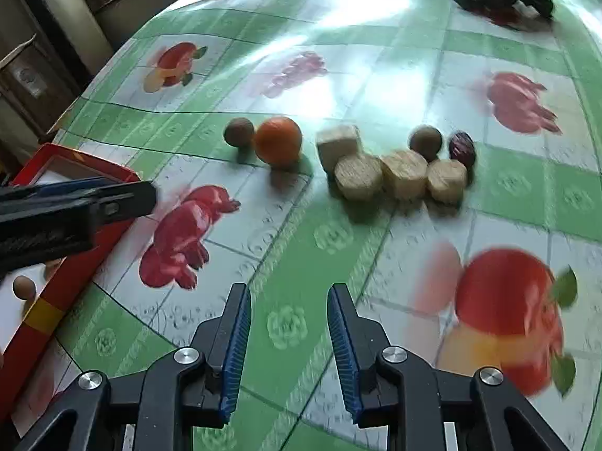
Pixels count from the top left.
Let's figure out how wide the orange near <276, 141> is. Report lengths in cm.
My estimate is 3.3cm.

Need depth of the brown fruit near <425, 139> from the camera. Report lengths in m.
Close to 0.186m.

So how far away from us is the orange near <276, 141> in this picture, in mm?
Approximately 213mm.

